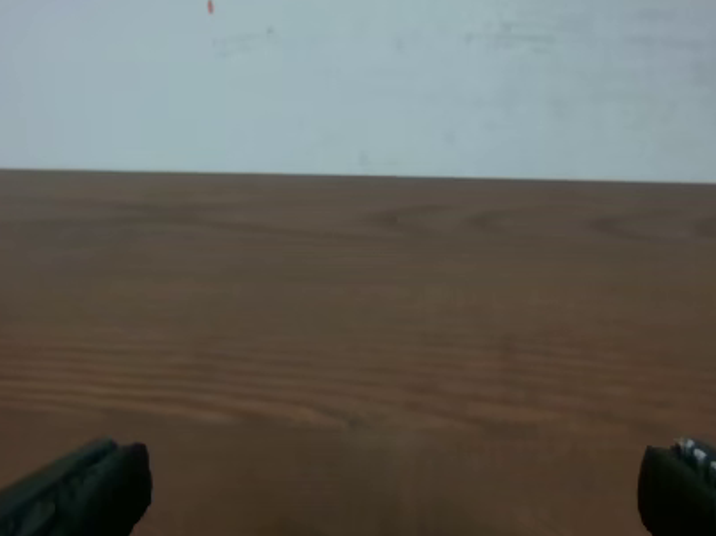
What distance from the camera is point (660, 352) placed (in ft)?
1.184

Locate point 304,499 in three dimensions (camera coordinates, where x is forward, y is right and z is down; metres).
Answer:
(0.282, -0.025, 0.112)

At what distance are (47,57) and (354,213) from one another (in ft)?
1.139

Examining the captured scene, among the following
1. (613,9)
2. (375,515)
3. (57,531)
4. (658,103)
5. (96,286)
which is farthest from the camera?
(658,103)

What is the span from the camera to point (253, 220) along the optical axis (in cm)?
53.7

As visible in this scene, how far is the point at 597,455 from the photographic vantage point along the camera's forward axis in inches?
11.60

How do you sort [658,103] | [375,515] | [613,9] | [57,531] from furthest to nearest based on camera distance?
[658,103] > [613,9] > [375,515] > [57,531]

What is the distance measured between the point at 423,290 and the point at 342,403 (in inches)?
5.05

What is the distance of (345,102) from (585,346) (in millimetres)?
344

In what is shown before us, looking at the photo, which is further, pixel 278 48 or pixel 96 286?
pixel 278 48

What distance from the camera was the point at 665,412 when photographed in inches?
12.45

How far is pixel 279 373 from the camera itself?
0.360 metres

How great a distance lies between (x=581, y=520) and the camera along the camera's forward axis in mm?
263

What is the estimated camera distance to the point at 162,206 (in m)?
0.568

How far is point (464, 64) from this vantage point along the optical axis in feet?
1.802

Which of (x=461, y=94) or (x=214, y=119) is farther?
(x=214, y=119)

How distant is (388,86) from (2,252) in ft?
1.220

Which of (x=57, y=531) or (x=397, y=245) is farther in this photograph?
(x=397, y=245)

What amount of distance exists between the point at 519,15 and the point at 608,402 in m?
0.369

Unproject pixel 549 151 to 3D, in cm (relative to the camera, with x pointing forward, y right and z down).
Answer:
(58.2, 19.8, -12.0)

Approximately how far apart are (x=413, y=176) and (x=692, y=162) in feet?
0.952

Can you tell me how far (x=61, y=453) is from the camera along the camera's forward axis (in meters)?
0.313

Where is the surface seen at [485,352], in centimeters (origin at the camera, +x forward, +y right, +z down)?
(36.8, 8.3, 5.4)
